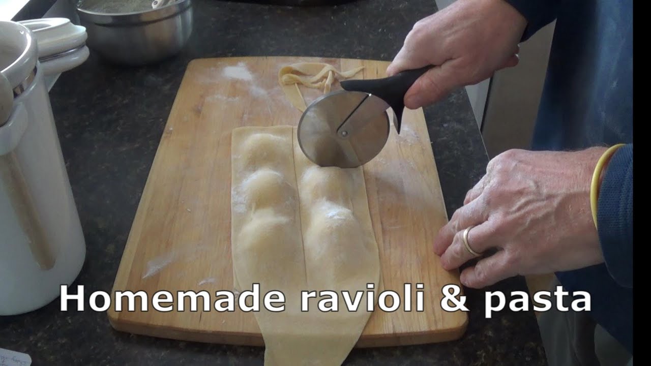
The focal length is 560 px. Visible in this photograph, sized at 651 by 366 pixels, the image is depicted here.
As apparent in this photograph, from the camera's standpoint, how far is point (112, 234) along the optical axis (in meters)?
0.81

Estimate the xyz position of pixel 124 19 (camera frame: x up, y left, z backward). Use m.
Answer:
(0.30, 0.36, -1.01)

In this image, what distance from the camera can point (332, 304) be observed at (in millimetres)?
701

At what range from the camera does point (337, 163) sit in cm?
91

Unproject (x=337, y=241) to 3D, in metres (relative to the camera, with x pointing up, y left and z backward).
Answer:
(-0.08, -0.02, -0.76)

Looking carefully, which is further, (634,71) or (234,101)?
(234,101)

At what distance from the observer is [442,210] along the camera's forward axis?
0.85 m

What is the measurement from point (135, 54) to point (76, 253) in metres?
0.52

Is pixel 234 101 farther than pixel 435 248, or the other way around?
pixel 234 101

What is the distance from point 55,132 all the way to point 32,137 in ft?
0.21

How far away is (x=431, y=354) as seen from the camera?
0.68 metres

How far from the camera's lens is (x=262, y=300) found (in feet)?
2.30

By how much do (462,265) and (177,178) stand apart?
0.45 m

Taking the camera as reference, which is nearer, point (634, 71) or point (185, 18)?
point (634, 71)

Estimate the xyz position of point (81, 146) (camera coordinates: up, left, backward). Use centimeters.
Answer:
(6, 42, -96)

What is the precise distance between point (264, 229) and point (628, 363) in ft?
2.29

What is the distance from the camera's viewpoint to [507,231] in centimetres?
67

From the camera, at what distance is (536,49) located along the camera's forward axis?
1835 mm

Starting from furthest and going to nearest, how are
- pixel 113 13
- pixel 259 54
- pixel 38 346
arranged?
pixel 259 54 > pixel 113 13 > pixel 38 346

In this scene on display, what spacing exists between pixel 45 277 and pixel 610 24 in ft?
2.75

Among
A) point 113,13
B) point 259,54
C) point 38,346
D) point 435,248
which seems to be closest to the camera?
point 38,346

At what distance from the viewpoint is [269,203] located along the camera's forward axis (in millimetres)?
817

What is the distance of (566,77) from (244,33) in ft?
2.31
